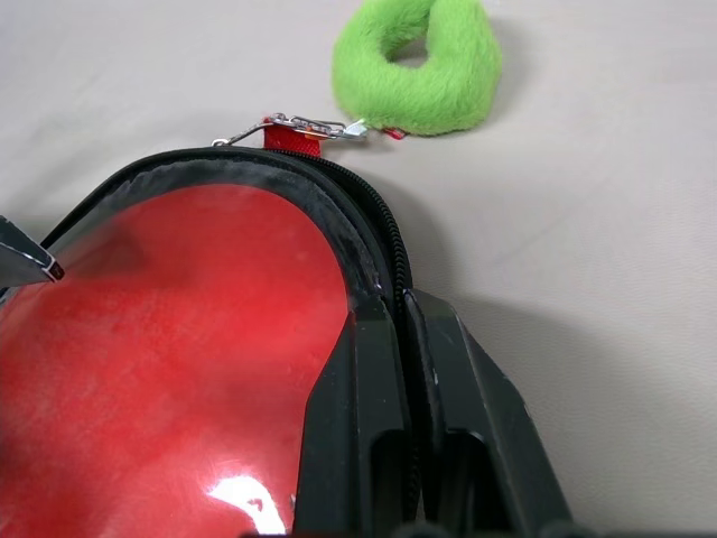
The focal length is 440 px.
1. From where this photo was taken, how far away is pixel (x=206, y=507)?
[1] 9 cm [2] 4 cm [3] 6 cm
1
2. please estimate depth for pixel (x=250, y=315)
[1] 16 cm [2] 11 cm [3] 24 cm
2
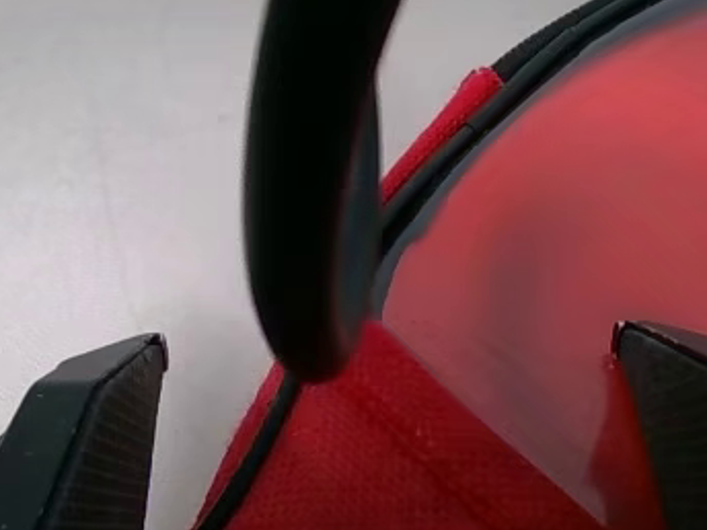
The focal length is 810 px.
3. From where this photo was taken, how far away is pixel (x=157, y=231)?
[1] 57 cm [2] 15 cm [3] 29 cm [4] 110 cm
2
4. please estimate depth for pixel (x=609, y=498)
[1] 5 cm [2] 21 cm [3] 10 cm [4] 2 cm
3
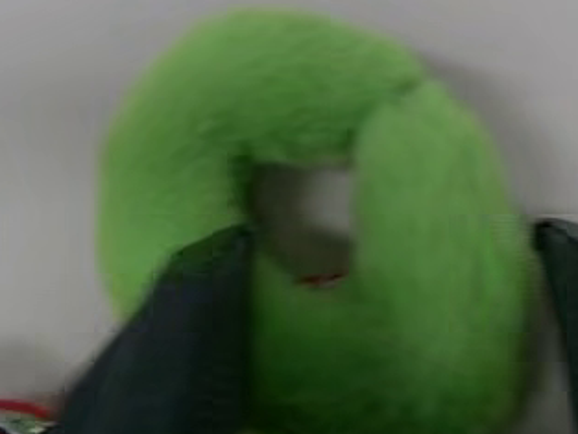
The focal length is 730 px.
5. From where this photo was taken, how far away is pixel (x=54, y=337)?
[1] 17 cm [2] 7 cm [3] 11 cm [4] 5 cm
3
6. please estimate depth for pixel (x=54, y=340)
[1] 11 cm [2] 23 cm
1
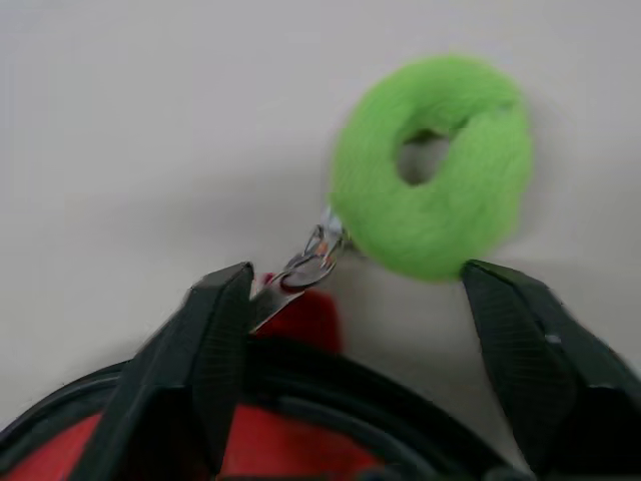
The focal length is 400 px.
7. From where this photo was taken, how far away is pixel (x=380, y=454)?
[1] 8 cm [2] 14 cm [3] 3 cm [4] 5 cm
1
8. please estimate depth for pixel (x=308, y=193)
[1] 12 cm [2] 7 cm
1
